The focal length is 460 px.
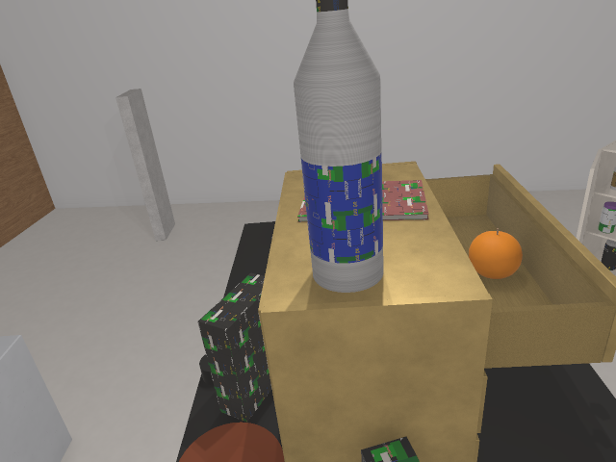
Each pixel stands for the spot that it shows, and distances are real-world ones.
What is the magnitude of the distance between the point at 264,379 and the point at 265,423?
77mm

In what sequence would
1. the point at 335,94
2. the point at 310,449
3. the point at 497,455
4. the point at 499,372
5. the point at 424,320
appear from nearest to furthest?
the point at 335,94 < the point at 424,320 < the point at 310,449 < the point at 497,455 < the point at 499,372

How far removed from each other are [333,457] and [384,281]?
0.878 ft

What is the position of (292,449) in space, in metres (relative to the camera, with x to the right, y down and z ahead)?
(-0.022, 0.296, 0.618)

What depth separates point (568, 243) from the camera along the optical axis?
615mm

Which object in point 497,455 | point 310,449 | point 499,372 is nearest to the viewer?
point 310,449

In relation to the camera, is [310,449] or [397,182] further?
[397,182]

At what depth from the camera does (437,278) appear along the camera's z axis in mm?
539

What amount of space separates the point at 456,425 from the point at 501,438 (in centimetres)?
22.6

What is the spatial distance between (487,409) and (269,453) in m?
0.386

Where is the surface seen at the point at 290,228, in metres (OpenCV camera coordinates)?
(-0.027, -0.004, 0.689)

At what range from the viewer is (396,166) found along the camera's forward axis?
2.898ft

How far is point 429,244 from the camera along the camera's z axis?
609 millimetres

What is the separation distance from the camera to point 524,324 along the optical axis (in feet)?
1.746

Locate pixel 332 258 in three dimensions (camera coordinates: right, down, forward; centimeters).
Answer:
(2.8, 3.1, 51.4)

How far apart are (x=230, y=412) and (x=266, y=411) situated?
0.065 meters

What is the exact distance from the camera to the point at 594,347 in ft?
1.790

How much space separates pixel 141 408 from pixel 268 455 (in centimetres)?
151.6

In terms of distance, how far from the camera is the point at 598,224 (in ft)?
7.450

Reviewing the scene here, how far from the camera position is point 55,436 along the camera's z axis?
180.9cm

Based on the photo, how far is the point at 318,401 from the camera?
0.574 meters
